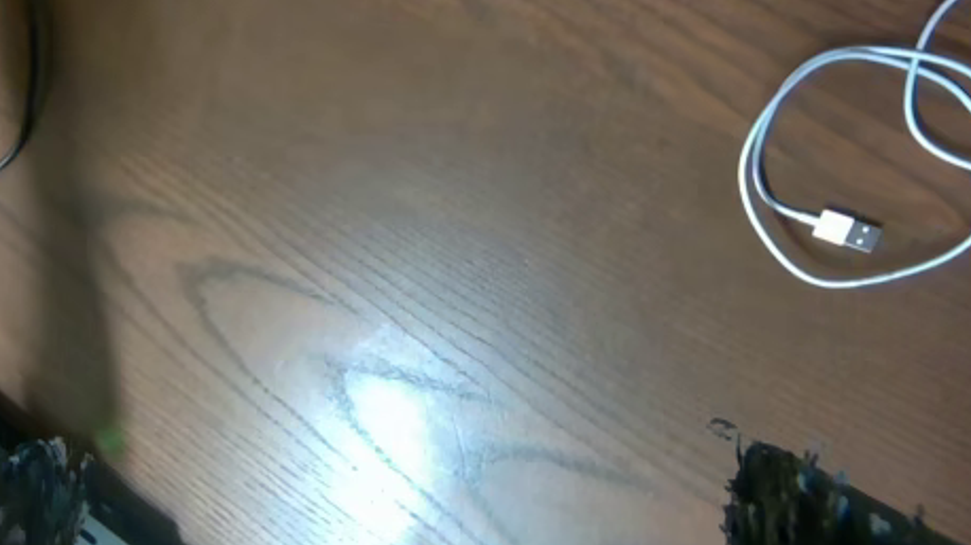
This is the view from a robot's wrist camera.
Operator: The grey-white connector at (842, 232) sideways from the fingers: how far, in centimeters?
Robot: right 21.5
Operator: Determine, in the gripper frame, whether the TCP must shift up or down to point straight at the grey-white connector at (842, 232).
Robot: down
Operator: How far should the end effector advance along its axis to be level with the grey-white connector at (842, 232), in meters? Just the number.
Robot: 0.231
